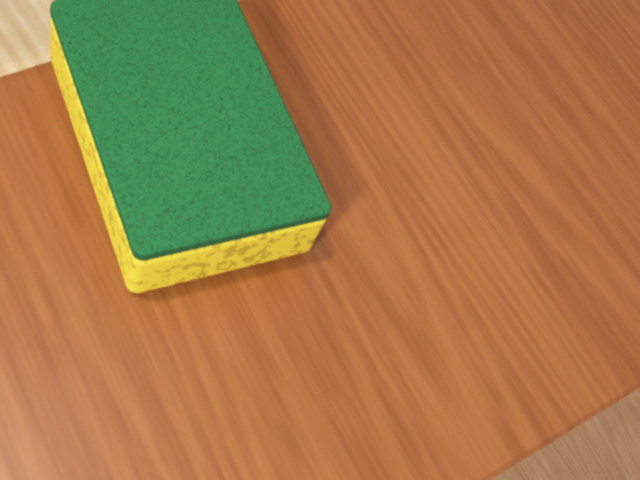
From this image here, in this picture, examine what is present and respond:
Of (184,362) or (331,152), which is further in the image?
(331,152)

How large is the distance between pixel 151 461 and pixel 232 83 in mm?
138

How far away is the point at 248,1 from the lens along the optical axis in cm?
37.0

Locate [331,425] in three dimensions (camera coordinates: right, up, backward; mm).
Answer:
(4, -64, -281)

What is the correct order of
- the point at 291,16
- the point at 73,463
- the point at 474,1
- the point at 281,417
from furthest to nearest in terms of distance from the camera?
the point at 474,1, the point at 291,16, the point at 281,417, the point at 73,463

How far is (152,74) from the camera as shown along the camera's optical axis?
0.295m

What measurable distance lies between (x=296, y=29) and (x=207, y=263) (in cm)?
13.8

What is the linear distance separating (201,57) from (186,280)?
0.084 meters

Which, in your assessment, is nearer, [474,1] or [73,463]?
[73,463]

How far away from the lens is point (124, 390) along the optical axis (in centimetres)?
26.7

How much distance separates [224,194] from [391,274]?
7.8 cm

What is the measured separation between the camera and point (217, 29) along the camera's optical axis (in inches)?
12.38

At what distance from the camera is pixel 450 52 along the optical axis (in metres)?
0.390

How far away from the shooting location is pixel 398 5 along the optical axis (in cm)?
39.7

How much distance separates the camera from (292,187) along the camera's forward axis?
0.287m

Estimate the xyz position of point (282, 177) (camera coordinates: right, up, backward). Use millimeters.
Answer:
(-13, 22, -288)

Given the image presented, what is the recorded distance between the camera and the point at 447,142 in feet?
1.184
